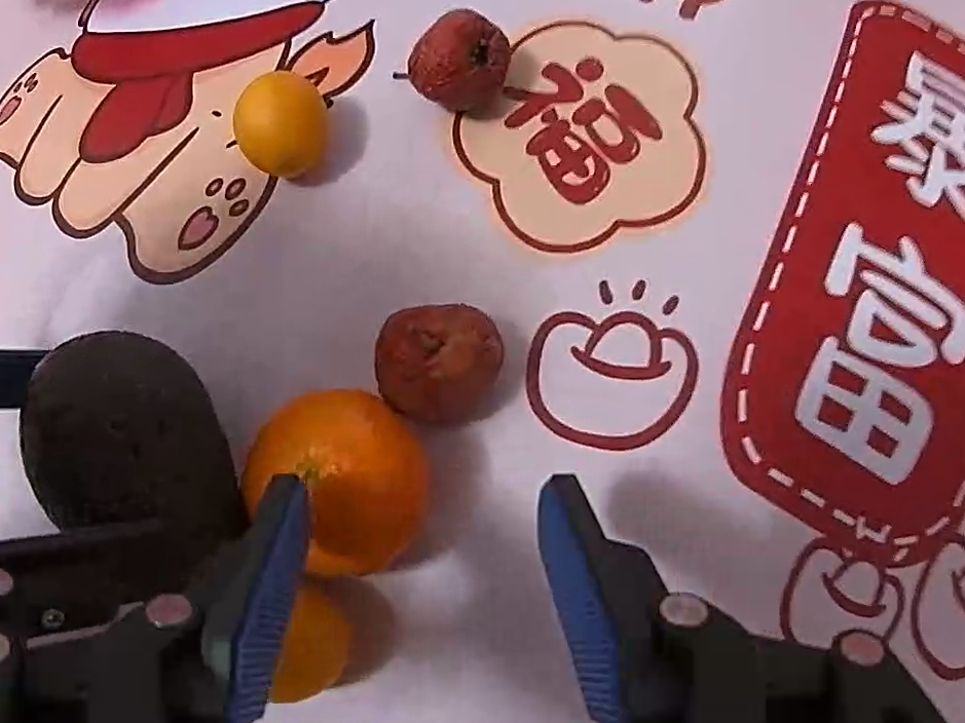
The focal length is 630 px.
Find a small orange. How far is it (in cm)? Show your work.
Location: (360, 464)
Endpoints: (274, 413), (406, 547)
Size in the image = √((406 - 274)² + (547 - 413)²) = 188 px
Actual size ≈ 4.4 cm
Depth = focal length × actual size / size in the image = 630 × 4.4 / 188 = 14.7 cm
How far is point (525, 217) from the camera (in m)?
0.181
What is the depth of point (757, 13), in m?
0.188
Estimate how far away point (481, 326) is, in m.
0.151
